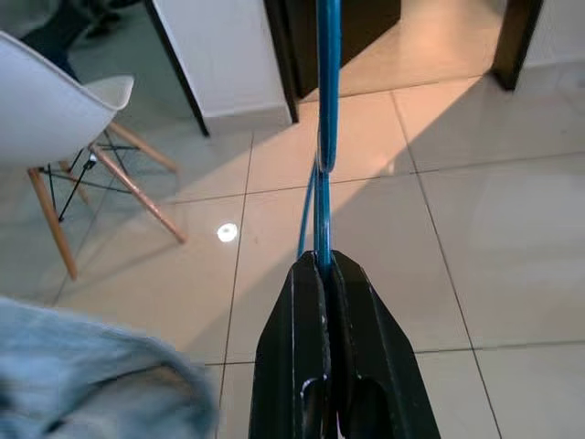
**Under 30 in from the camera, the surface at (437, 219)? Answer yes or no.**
no

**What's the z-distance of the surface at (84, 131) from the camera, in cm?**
Estimated at 78.7 cm.

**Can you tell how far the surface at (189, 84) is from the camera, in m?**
Depth: 1.185 m.

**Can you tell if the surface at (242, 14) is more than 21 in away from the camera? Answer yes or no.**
yes

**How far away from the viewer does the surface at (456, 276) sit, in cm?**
That's 84.2 cm.

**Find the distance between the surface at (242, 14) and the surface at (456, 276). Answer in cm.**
Estimated: 87.6 cm.

